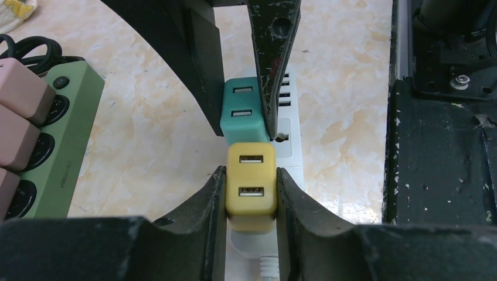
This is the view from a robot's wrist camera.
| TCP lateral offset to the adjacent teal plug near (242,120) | 0.6 cm to the left |
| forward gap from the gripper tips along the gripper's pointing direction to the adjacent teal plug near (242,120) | 2.1 cm |
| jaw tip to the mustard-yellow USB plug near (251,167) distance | 2.2 cm |
